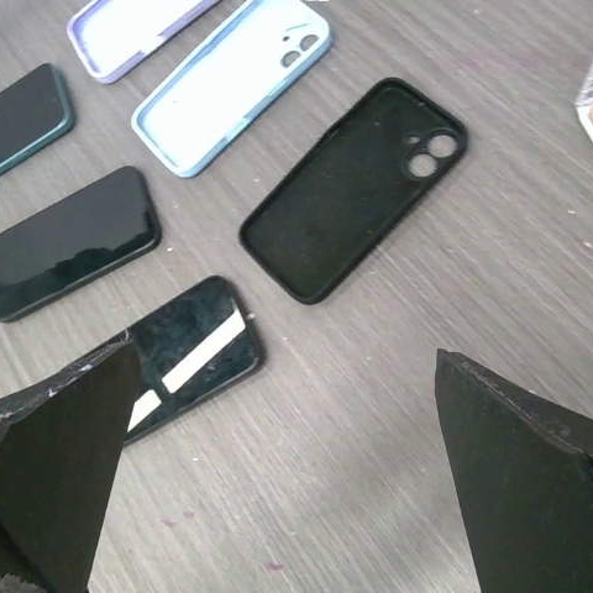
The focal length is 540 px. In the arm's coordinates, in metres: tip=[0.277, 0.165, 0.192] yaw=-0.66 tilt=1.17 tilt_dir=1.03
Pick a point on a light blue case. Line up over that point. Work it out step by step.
Light blue case: at (239, 71)
Where the gripper would land: (368, 406)
Error right in the image ≈ -0.086 m
Error up in the image ≈ 0.243 m
Image right, in the arm's axes = (cos(yaw), sin(yaw)) = (cos(-0.66), sin(-0.66)) = (0.790, -0.613)
Image up, in the arm's axes = (-sin(yaw), cos(yaw)) = (0.613, 0.790)
Move = error right × image right + error up × image up = -0.086 × (0.790, -0.613) + 0.243 × (0.613, 0.790) = (0.081, 0.245) m
Target = tip + move = (0.277, 0.165) + (0.081, 0.245) = (0.358, 0.410) m
Length of the move = √(0.081² + 0.245²) = 0.258 m
Lined up before moving (within 0.02 m)? 0.258 ≥ 0.02, so no
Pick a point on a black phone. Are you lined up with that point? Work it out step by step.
Black phone: at (93, 231)
Where the gripper would land: (368, 406)
Error right in the image ≈ -0.198 m
Error up in the image ≈ 0.129 m
Image right, in the arm's axes = (cos(yaw), sin(yaw)) = (cos(-0.66), sin(-0.66)) = (0.790, -0.613)
Image up, in the arm's axes = (-sin(yaw), cos(yaw)) = (0.613, 0.790)
Move = error right × image right + error up × image up = -0.198 × (0.790, -0.613) + 0.129 × (0.613, 0.790) = (-0.077, 0.223) m
Target = tip + move = (0.277, 0.165) + (-0.077, 0.223) = (0.200, 0.388) m
Length of the move = √((-0.077)² + 0.223²) = 0.236 m
Lined up (within 0.02 m)? 0.236 ≥ 0.02, so no
